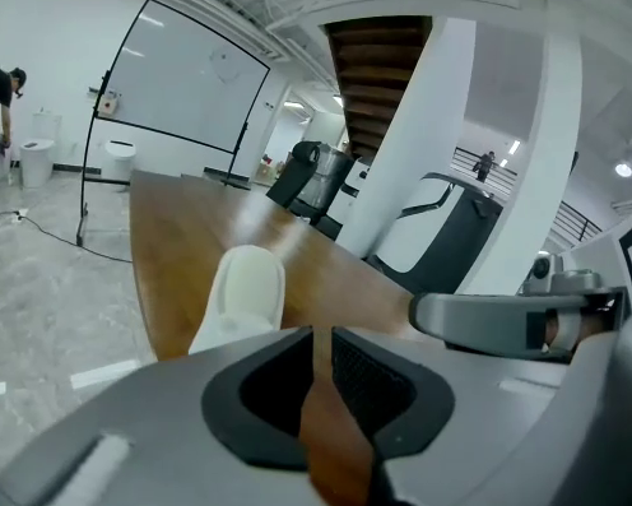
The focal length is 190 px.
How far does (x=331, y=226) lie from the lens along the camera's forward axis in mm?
2184

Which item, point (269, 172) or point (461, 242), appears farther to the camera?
point (269, 172)

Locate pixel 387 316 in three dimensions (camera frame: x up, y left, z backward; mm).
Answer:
(-141, -156, -397)

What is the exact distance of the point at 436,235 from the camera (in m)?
1.229

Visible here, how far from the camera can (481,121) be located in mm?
3091

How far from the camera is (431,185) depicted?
1.282 m

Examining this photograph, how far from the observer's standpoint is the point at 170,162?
7.717 feet

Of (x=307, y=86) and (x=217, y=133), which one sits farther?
(x=307, y=86)

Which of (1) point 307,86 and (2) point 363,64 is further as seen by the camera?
(1) point 307,86

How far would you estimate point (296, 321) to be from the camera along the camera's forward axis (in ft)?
0.932

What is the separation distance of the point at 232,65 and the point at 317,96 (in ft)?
10.640

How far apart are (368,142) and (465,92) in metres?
1.843

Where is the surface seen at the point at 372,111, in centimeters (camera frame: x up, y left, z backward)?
(202.0, -81.0, -226.2)

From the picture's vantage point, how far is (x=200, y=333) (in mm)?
171

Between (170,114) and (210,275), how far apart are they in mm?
1632

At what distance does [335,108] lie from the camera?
3859mm

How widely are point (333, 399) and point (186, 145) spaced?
3.502 meters
